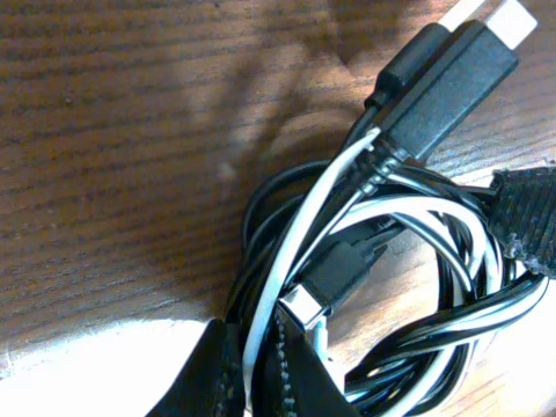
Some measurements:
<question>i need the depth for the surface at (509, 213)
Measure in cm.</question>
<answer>Roughly 9.6 centimeters</answer>
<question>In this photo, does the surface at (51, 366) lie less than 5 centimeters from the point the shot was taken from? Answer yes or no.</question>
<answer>No</answer>
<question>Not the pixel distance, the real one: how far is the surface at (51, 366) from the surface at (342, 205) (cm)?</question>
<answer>Roughly 7.9 centimeters</answer>
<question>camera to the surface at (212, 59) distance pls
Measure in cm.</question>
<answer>Roughly 7.9 centimeters</answer>
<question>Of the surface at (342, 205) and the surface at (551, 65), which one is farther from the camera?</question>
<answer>The surface at (551, 65)</answer>
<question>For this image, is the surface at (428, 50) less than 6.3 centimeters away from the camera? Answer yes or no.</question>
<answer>No</answer>
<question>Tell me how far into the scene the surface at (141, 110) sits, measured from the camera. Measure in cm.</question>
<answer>Roughly 7.6 centimeters</answer>
